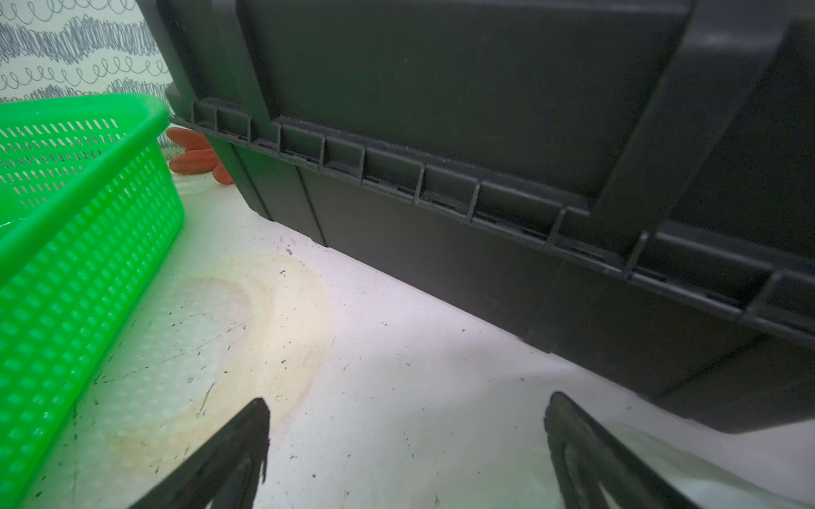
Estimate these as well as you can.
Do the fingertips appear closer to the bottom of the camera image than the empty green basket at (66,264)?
Yes
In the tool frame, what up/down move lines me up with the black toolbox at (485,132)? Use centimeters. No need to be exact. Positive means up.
8
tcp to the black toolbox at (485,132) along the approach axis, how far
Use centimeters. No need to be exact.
6
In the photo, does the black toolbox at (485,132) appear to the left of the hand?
No
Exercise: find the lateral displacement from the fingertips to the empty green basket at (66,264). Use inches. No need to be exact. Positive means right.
-8
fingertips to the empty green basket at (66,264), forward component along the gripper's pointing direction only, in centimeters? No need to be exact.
8
